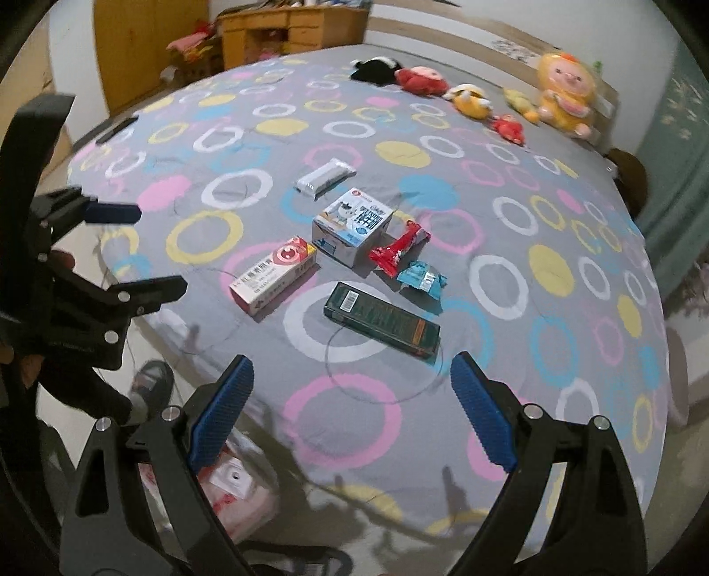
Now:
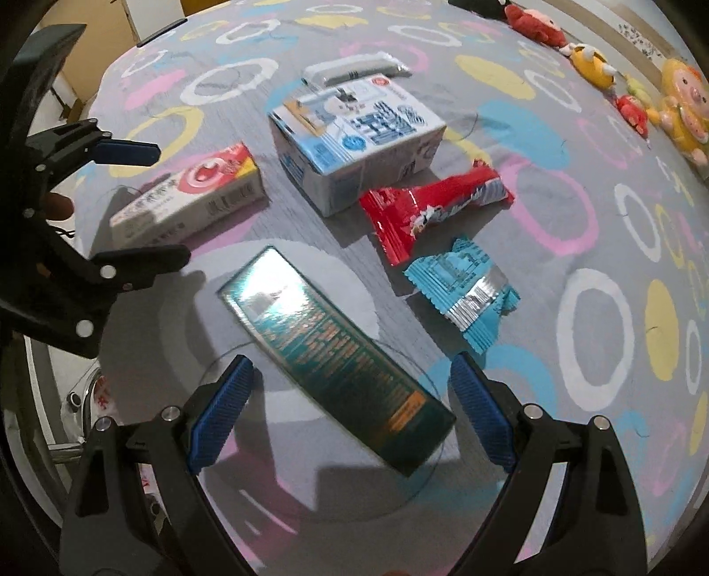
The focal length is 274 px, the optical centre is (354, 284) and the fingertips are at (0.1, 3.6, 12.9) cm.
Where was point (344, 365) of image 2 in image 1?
[390, 317]
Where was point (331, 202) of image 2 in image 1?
[355, 259]
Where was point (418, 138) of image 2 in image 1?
[384, 222]
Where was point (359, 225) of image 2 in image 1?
[366, 267]
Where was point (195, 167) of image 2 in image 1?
[278, 251]
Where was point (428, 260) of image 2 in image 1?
[404, 272]
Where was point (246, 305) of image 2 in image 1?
[342, 307]
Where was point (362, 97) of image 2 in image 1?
[353, 205]
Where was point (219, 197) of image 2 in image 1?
[300, 266]
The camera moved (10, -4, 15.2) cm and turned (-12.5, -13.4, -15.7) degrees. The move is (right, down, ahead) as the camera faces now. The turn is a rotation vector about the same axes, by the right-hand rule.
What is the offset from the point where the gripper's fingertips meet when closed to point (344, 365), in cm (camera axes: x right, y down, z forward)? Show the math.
In image 1: (390, 317)
Lens distortion: small
With the camera's turn undone = (390, 317) rotated by (12.5, 13.4, 15.7) degrees = (455, 276)
Parallax in x = 455 - 344 = 111 px
Pixels from centre = 455 - 354 = 101 px
Depth = (focal length * move right - pixels from centre * move ahead) / parallax = (274 * 10 - 101 * 15.2) / 111 = (2740 - 1535.2) / 111 = 1204.8 / 111 = 10.9 cm
Right of the camera = (x - centre x) * depth / focal length = (344 - 354) * 10.9 / 274 = -0.4 cm
Down from the camera = (y - centre y) * depth / focal length = (365 - 284) * 10.9 / 274 = 3.2 cm
From the fingertips = (right, down, depth) - fingertips = (-0.4, 3.2, 10.9) - (0.1, 3.6, 12.9) = (-0.5, -0.4, -2.0) cm
Would the fingertips close on that exact spot? yes
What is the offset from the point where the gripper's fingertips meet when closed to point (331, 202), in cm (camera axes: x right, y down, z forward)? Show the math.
In image 1: (355, 259)
Lens distortion: small
With the camera's turn undone = (355, 259) rotated by (12.5, 13.4, 15.7) degrees = (437, 206)
Parallax in x = 437 - 331 = 106 px
Pixels from centre = 437 - 354 = 83 px
Depth = (focal length * move right - pixels from centre * move ahead) / parallax = (274 * 10 - 83 * 15.2) / 106 = (2740 - 1261.6) / 106 = 1478.4 / 106 = 13.9 cm
Right of the camera = (x - centre x) * depth / focal length = (331 - 354) * 13.9 / 274 = -1.2 cm
Down from the camera = (y - centre y) * depth / focal length = (202 - 284) * 13.9 / 274 = -4.2 cm
From the fingertips = (right, down, depth) - fingertips = (-1.2, -4.2, 13.9) - (0.1, 3.6, 12.9) = (-1.3, -7.8, 1.0) cm
Would the fingertips close on that exact spot? no
